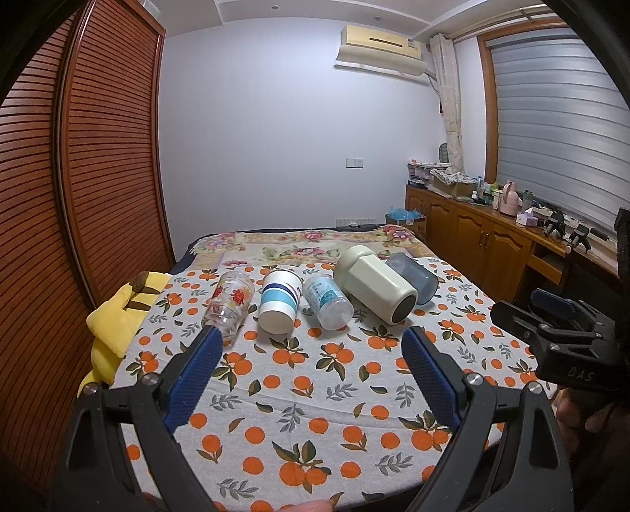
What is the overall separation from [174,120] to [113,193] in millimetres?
1528

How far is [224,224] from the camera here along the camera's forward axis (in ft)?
7.254

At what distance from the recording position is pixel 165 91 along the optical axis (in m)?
1.525

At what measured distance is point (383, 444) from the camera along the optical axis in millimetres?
187

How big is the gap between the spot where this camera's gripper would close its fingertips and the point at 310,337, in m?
0.226

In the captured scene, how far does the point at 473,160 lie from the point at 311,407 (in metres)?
2.402

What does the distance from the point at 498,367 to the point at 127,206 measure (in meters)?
1.265

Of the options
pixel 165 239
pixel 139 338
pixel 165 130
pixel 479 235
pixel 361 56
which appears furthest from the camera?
pixel 165 130

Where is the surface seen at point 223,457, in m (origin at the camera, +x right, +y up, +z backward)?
(-0.089, -0.192, -0.167)

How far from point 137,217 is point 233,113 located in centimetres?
143.8

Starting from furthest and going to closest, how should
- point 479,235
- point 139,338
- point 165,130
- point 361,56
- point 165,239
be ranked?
point 165,130 → point 361,56 → point 479,235 → point 165,239 → point 139,338

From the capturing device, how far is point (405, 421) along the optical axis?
0.210 meters

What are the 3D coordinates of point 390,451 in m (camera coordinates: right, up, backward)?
(0.077, -0.191, -0.178)

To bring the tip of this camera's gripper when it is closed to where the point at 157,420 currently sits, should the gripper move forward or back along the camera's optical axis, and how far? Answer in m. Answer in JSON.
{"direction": "back", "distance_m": 0.083}

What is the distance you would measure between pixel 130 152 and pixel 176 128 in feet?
4.246

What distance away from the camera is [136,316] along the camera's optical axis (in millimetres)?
484

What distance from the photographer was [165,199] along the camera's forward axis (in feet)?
6.518

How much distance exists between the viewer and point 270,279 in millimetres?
372

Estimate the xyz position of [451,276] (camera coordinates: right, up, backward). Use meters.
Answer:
(0.327, -0.035, -0.506)

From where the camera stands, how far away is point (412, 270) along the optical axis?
16.34 inches

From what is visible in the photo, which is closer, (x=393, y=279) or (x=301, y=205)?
(x=393, y=279)

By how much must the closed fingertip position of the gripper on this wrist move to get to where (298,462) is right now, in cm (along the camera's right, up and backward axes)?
(-1.4, -15.8, -4.1)

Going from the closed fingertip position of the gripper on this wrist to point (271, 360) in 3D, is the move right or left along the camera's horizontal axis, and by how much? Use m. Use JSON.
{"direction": "left", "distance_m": 0.054}

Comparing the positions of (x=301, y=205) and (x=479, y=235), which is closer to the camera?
(x=479, y=235)

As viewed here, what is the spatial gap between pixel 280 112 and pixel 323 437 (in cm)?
226.7

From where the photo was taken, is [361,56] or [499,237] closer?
[499,237]

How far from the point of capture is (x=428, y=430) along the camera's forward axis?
194 millimetres
